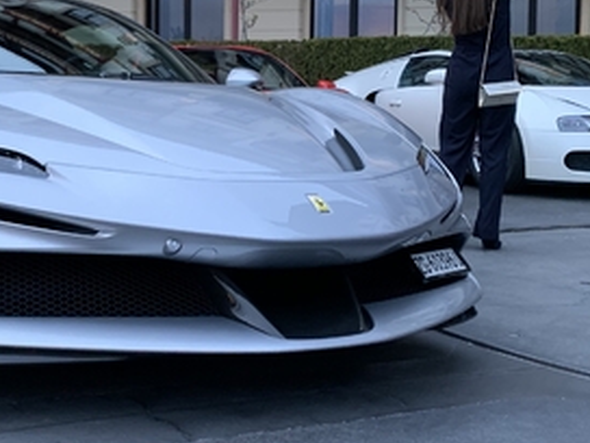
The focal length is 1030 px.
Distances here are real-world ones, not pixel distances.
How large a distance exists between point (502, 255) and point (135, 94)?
2.67 meters

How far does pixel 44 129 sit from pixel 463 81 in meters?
3.23

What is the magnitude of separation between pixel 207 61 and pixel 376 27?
34.5 feet

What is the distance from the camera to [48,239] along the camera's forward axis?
7.74 feet

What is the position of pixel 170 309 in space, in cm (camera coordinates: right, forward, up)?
(-31, 253, -21)

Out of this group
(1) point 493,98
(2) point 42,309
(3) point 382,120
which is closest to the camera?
(2) point 42,309

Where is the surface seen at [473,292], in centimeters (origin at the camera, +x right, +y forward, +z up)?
(51, 308, -20)

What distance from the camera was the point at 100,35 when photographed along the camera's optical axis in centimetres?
387

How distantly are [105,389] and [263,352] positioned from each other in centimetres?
64

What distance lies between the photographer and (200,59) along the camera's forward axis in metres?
8.75

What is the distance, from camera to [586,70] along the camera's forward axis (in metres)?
8.36

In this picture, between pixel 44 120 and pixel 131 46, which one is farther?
pixel 131 46

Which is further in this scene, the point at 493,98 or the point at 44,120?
the point at 493,98

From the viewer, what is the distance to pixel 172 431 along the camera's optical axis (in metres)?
2.59

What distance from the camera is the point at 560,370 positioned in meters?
3.27

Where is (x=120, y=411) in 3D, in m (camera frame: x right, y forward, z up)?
(-0.46, 2.71, -0.50)

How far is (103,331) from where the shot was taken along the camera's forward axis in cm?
242

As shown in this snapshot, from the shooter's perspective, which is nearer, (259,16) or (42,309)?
(42,309)

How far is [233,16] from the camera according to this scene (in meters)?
15.7

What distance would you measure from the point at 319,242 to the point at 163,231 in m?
0.39

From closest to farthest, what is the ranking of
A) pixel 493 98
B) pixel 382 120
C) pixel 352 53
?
1. pixel 382 120
2. pixel 493 98
3. pixel 352 53

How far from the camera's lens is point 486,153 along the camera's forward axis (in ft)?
17.7

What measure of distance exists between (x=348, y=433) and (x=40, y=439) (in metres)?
0.76
